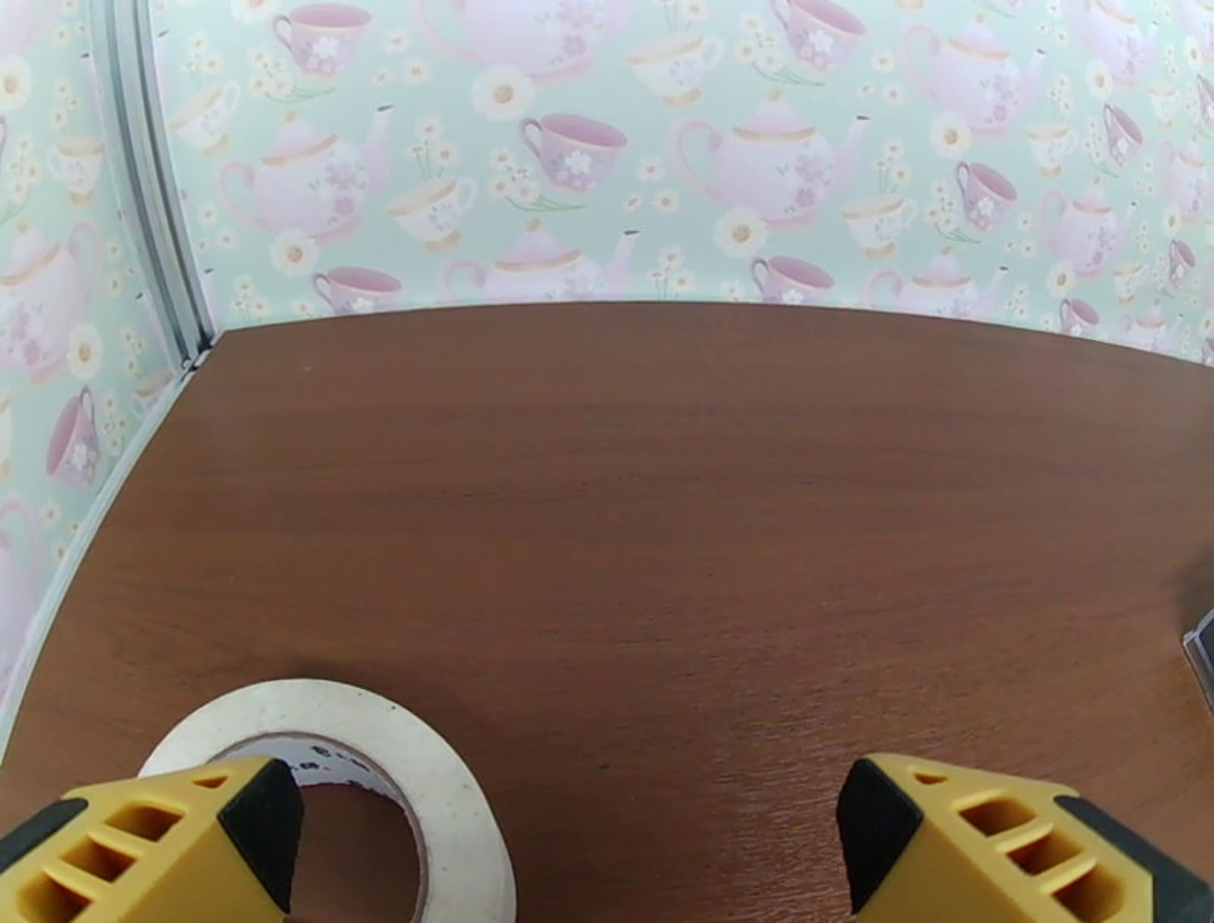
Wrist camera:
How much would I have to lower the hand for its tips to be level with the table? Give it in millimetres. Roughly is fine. around 93mm
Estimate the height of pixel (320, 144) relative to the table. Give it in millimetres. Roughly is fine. around 112mm
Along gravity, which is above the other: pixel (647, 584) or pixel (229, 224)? pixel (229, 224)
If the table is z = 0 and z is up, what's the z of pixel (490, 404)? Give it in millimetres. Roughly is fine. around 0mm
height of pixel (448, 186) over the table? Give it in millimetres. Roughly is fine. around 72mm
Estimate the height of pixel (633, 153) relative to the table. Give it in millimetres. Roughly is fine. around 90mm
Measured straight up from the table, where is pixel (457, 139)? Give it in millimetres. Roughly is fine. around 103mm
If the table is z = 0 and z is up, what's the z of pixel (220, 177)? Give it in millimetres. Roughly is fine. around 104mm
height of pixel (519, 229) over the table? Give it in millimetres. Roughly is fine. around 40mm
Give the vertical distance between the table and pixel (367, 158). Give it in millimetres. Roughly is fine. around 97mm
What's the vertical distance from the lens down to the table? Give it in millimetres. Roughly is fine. around 190mm
